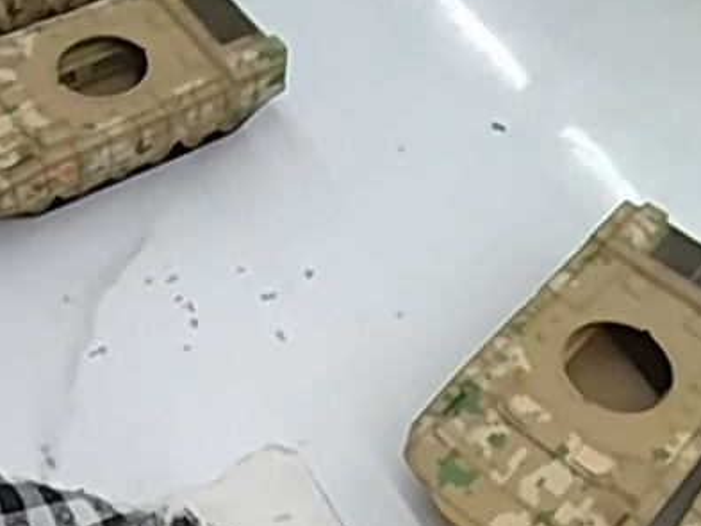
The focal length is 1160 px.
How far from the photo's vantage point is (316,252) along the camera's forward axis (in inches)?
12.05

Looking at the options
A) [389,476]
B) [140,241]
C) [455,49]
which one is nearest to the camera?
[389,476]

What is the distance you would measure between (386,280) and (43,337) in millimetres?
88

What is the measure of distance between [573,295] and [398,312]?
4.5 centimetres

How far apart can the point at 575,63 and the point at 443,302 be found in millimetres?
112

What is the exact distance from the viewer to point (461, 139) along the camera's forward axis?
13.30 inches

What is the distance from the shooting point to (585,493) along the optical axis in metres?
0.247

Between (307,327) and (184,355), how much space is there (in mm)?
32

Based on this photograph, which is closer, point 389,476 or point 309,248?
point 389,476

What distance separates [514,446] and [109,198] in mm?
130

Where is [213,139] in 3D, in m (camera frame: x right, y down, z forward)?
(-0.039, -0.035, 0.327)

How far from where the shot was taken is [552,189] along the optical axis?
33.1 centimetres

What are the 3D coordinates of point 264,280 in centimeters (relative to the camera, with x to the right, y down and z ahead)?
(-2.2, 0.5, 30.0)

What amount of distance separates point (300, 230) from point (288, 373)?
0.142 ft

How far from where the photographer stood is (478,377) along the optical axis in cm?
26.1

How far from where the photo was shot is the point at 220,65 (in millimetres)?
310

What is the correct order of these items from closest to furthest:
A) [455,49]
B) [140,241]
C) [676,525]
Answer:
1. [676,525]
2. [140,241]
3. [455,49]

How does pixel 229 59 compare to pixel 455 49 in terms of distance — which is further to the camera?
pixel 455 49

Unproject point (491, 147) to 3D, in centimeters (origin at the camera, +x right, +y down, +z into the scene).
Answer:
(4.1, -3.4, 33.8)

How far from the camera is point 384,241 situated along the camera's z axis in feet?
1.023

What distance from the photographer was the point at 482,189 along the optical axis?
327mm

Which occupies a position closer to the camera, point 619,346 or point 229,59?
point 619,346

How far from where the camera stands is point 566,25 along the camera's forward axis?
38.5 centimetres
